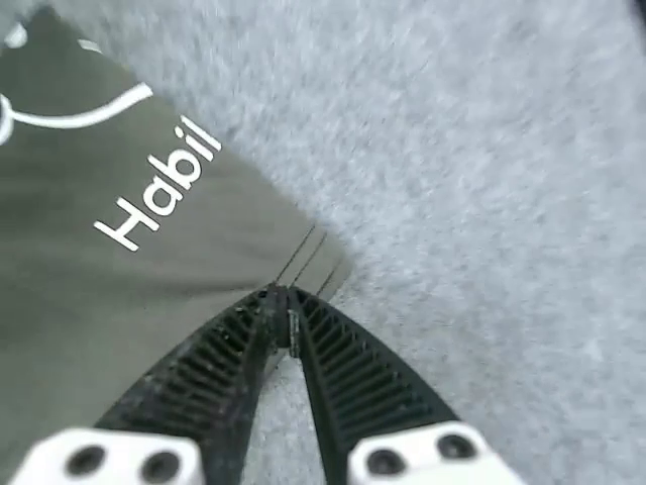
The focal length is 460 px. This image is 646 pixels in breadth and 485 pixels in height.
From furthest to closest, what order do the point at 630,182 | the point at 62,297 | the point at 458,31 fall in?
the point at 630,182 > the point at 458,31 > the point at 62,297

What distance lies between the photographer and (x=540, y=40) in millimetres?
254

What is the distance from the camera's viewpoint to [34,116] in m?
0.20

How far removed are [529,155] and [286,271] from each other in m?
0.15

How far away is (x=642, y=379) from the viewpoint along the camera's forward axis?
0.950ft

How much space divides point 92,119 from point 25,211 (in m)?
0.05

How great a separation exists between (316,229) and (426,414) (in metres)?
0.15

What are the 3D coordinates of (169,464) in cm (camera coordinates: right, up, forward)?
(-2.4, -3.7, 7.4)

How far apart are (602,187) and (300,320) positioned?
23.4cm

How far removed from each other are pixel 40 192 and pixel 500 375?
9.98 inches

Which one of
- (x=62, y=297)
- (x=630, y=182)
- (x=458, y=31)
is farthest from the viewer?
(x=630, y=182)

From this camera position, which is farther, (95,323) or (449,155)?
(449,155)

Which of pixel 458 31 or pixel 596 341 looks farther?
pixel 596 341

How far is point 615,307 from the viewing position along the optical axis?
0.925 feet

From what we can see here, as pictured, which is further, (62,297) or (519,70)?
(519,70)

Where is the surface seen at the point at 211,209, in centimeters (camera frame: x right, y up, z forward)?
(-5.1, 1.3, 21.7)

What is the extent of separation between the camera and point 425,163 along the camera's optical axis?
243mm

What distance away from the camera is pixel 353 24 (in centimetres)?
22.8

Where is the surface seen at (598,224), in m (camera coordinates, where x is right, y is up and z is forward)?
(0.167, 0.007, 0.274)

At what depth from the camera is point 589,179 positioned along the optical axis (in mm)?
270

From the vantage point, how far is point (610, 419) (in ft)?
0.94

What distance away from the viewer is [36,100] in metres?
0.20

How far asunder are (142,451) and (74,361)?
15.9cm
